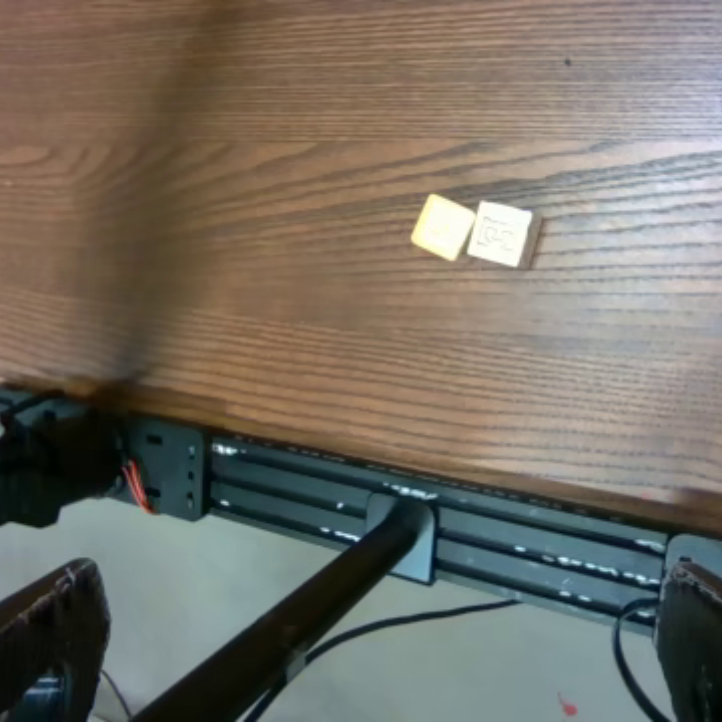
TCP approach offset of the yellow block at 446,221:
29cm
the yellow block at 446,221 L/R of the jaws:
right
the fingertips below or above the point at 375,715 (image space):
above
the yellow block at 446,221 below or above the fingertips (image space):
above
